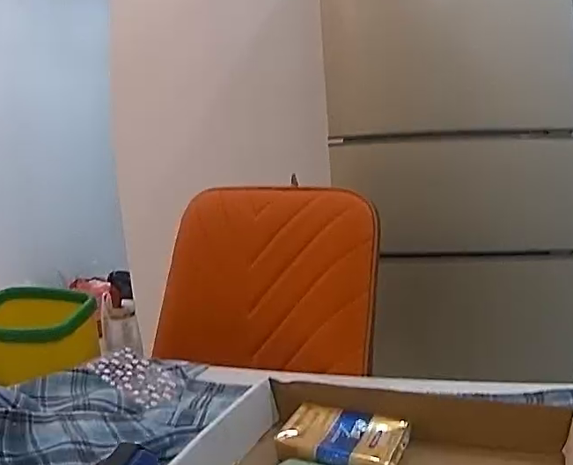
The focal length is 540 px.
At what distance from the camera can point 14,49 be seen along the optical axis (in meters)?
2.77

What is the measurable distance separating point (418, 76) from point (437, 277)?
418mm

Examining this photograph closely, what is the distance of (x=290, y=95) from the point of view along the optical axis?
165.0 centimetres

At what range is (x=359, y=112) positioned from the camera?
3.561ft

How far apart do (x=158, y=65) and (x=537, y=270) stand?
1399 mm

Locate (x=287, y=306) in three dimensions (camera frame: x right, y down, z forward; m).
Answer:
(0.001, 0.084, 0.613)

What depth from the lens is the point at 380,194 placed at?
1.10 metres

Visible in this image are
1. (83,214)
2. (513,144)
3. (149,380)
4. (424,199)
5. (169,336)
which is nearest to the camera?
(149,380)

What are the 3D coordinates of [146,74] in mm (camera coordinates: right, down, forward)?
(-505, -558, 1813)

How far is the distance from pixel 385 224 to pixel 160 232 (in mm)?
1030

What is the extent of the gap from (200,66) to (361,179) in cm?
89.3

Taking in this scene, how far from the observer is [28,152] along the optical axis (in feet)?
9.62

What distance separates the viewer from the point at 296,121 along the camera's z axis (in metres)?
1.66

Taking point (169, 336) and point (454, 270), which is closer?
point (169, 336)

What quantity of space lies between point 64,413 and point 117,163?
64.14 inches

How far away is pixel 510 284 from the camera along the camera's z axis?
1.04 m

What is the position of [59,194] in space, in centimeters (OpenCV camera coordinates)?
(-141.4, -25.8, 314.5)

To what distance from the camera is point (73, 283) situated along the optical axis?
301.3cm

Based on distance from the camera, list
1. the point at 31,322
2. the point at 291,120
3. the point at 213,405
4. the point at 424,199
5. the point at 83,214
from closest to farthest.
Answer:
1. the point at 213,405
2. the point at 31,322
3. the point at 424,199
4. the point at 291,120
5. the point at 83,214

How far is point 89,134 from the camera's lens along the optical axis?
10.933 feet

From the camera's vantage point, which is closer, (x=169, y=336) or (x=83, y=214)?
(x=169, y=336)

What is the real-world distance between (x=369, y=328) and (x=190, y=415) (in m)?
0.20

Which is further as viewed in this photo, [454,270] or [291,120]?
[291,120]
